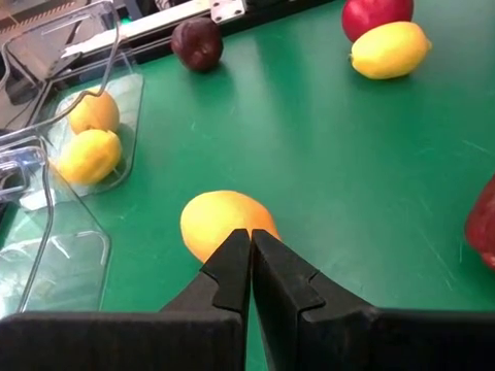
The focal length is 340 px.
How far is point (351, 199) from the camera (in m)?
0.267
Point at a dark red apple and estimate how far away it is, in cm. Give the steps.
Position in the image: (358, 21)
Opposite edges: (342, 21), (408, 21)
Apparent span = 408 − 342 = 66 px
Physical span ≈ 6.5 cm
Depth = focal length × physical span / apparent span = 340 × 6.5 / 66 = 33.5 cm
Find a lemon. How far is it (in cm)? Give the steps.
Position in the image: (390, 49)
Opposite edges: (382, 26), (398, 75)
Apparent span = √((398 − 382)² + (75 − 26)²) = 52 px
Physical span ≈ 4.9 cm
Depth = focal length × physical span / apparent span = 340 × 4.9 / 52 = 32.0 cm
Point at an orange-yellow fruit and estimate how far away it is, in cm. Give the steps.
Position in the image: (221, 211)
Opposite edges: (181, 234), (265, 208)
Apparent span = √((265 − 181)² + (234 − 208)²) = 88 px
Physical span ≈ 6.3 cm
Depth = focal length × physical span / apparent span = 340 × 6.3 / 88 = 24.3 cm
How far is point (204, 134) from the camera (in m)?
0.373
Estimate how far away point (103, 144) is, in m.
0.351
